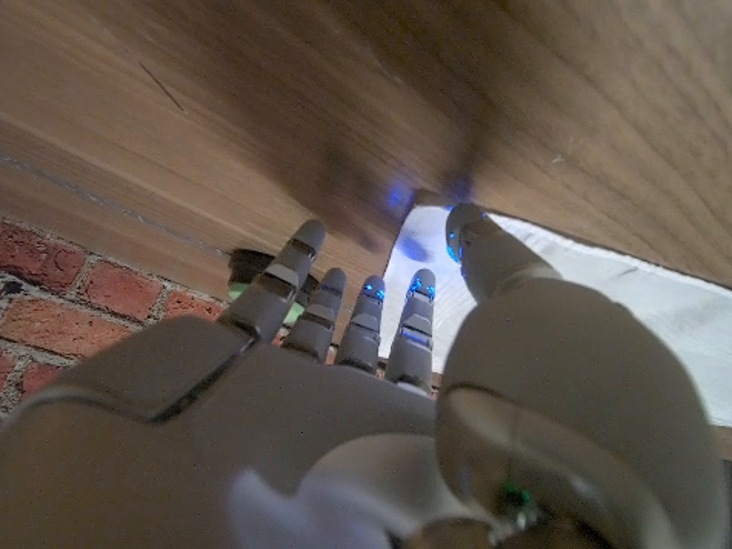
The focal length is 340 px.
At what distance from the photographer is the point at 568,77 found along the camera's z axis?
9.1cm

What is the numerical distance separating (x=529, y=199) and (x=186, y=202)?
0.221 m

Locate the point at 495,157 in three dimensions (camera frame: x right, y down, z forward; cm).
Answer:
(4.8, -3.9, 12.4)

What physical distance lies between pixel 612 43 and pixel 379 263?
17.8 cm

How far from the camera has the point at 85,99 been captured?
6.79 inches

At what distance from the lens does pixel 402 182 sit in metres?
0.154

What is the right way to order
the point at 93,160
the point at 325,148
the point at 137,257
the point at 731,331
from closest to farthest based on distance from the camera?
the point at 325,148
the point at 731,331
the point at 93,160
the point at 137,257

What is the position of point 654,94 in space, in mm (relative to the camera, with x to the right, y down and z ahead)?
(77, -44, 88)

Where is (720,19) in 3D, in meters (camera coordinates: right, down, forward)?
(0.076, -0.050, 0.071)

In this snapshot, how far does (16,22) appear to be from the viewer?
0.460 feet

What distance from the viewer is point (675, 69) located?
0.081 metres

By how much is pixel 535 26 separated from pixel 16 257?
2.031ft

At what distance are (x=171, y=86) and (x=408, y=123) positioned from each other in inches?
3.87

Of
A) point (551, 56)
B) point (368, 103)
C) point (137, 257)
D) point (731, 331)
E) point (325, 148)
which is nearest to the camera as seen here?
point (551, 56)

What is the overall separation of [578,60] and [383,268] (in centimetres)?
17.4

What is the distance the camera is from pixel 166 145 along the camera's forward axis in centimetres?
18.7

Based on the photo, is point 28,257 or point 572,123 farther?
point 28,257

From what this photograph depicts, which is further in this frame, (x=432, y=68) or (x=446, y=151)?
(x=446, y=151)

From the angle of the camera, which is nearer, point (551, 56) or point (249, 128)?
point (551, 56)

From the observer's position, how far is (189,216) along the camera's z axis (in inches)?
10.60

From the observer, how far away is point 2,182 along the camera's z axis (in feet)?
1.103

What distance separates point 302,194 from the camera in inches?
7.52

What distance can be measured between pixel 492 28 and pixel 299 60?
6.1 cm
